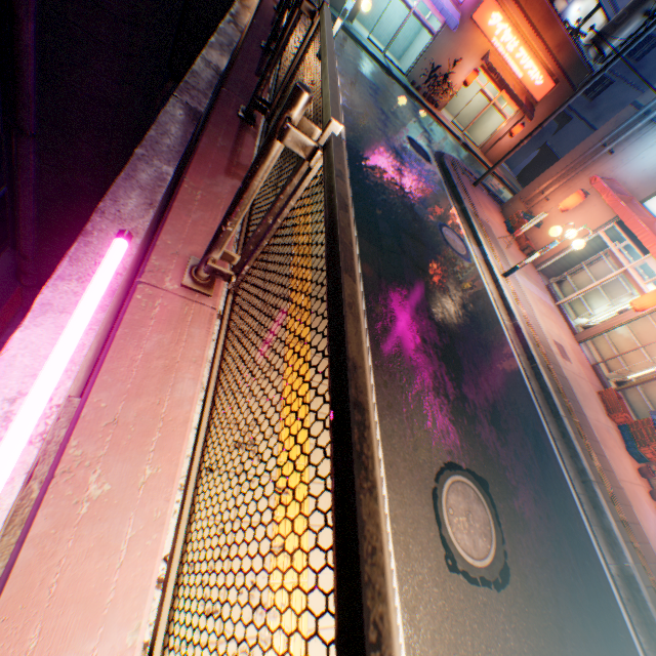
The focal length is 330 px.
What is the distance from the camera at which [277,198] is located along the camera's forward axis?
185 centimetres

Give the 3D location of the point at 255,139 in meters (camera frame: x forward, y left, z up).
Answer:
(3.54, 0.78, 2.03)

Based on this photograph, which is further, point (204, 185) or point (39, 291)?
point (39, 291)

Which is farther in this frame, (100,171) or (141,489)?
(100,171)

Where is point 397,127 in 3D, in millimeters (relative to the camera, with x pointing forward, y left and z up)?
(13219, -2788, 8076)

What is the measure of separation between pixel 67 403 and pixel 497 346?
8154mm

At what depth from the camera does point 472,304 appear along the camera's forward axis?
8289 millimetres

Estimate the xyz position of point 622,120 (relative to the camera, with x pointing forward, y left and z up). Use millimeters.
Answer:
(13156, -11820, 8325)

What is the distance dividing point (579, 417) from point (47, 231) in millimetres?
12874

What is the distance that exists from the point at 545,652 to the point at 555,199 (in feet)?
52.4

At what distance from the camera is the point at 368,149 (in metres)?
9.65

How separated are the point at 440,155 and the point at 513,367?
11991 mm

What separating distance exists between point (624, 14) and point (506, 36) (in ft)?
33.3

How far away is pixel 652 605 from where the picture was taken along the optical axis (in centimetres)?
563

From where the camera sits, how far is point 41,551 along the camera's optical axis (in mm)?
1170

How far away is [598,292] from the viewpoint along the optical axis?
13.5 m

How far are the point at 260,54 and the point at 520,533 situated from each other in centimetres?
806

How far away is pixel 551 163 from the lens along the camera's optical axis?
1162 inches

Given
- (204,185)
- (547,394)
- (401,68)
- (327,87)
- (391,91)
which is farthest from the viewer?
(401,68)

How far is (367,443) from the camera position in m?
0.65

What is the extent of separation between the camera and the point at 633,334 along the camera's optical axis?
12.1 meters

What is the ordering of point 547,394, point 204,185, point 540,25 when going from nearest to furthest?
point 204,185, point 547,394, point 540,25

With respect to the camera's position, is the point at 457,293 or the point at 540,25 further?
the point at 540,25
